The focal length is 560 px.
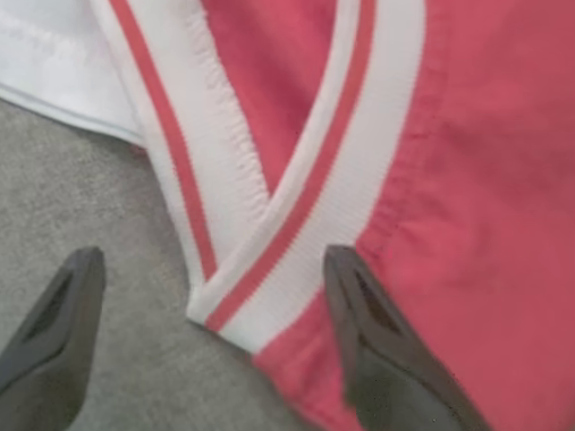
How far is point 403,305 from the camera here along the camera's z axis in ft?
0.335

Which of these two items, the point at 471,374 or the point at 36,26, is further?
the point at 36,26

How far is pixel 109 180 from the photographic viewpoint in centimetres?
12.6

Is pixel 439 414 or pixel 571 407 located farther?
pixel 571 407

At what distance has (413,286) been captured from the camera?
10.3cm

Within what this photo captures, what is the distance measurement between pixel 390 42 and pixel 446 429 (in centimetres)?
7.1

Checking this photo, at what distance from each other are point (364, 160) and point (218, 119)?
0.098ft

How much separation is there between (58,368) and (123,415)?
0.030m

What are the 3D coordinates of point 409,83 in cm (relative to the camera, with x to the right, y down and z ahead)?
(2.3, -2.5, 10.8)

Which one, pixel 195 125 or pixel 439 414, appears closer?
pixel 439 414

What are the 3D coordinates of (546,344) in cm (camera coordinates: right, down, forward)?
(4.5, 2.3, 10.3)

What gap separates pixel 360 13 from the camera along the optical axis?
0.110 metres

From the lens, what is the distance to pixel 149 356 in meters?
0.107

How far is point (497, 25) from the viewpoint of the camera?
11.0 cm

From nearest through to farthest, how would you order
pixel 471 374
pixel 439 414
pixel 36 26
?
pixel 439 414 < pixel 471 374 < pixel 36 26

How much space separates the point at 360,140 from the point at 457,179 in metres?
0.019

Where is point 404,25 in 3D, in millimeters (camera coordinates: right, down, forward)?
(22, -37, 111)

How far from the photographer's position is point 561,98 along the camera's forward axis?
10.8 centimetres

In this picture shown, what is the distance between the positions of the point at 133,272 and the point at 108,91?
0.148 ft

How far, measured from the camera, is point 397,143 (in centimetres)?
10.7

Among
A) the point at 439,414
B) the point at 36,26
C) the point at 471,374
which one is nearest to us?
the point at 439,414

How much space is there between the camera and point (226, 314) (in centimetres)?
10.4
